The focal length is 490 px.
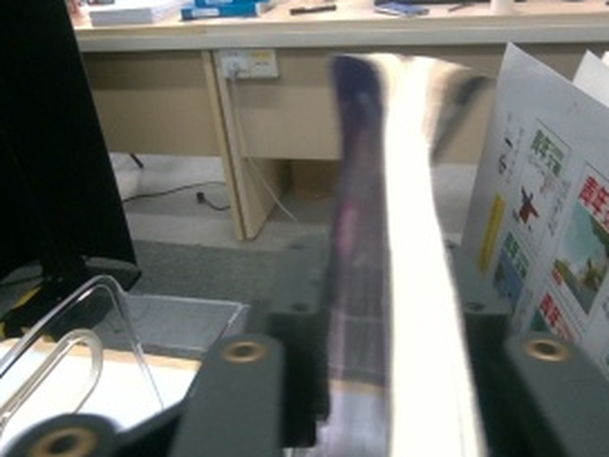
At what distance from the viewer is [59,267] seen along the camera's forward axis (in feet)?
4.757

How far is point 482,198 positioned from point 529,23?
1.202 meters

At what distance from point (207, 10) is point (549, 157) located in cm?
154.6

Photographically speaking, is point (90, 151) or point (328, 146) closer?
point (90, 151)

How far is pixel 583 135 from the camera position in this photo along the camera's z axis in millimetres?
120

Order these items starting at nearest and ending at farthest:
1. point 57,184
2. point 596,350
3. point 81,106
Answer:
point 596,350, point 81,106, point 57,184

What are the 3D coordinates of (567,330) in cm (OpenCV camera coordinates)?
(6.8, 2.6, 12.2)

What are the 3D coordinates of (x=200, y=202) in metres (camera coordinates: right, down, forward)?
(-0.427, -0.105, 2.034)

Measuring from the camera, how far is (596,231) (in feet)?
0.368

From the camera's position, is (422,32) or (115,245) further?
(115,245)

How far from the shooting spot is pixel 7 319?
142.2cm

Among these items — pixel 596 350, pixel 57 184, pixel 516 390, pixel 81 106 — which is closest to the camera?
pixel 516 390

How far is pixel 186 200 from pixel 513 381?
81.18 inches

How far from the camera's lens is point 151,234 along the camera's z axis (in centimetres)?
185.2

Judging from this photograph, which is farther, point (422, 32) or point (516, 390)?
point (422, 32)

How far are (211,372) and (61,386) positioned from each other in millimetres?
403

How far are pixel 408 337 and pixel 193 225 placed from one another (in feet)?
6.139

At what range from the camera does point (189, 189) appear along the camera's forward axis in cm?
215.0

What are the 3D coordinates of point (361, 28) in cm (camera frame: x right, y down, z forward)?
(15.2, -52.9, 129.2)

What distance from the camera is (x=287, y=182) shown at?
195.8cm

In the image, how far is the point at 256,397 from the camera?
0.205 feet

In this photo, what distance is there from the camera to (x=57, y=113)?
121.4 centimetres

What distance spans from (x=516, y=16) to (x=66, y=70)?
3.563ft
